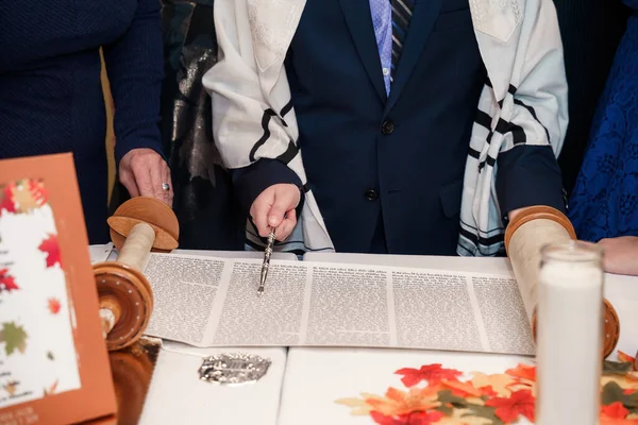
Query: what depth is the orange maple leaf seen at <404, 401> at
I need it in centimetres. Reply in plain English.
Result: The orange maple leaf seen at <404, 401> appears at a camera distance of 167.8 cm.
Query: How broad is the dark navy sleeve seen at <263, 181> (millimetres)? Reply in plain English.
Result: For the dark navy sleeve seen at <263, 181>, the width is 119 mm.
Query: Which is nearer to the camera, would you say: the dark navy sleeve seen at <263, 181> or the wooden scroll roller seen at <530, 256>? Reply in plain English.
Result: Of the dark navy sleeve seen at <263, 181> and the wooden scroll roller seen at <530, 256>, the shallower in depth is the wooden scroll roller.
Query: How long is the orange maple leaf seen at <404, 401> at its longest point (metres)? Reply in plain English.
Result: Lengthwise, the orange maple leaf seen at <404, 401> comes in at around 0.090 m.
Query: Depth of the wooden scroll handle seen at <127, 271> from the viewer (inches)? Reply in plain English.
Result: The distance between the lens and the wooden scroll handle seen at <127, 271> is 68.9 in.
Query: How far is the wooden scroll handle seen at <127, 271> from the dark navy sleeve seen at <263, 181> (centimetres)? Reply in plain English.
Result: A straight line from the wooden scroll handle seen at <127, 271> to the dark navy sleeve seen at <263, 181> would be 55.5 cm long.
